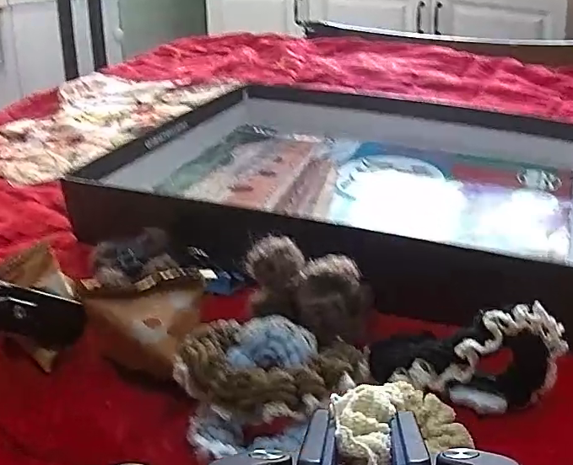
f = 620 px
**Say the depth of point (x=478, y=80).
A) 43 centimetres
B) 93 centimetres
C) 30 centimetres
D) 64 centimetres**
D

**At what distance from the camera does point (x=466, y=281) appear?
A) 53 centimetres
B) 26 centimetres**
B

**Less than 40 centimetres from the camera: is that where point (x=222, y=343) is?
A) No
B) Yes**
B

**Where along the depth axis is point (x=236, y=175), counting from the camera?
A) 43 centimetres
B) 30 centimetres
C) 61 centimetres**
A

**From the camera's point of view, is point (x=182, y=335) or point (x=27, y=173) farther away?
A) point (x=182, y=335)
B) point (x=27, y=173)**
B

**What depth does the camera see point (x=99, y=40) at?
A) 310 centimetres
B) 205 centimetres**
B

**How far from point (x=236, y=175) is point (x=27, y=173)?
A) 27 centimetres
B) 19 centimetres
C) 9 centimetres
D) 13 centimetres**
B

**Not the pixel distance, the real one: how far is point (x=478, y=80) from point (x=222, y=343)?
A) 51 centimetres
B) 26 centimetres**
A

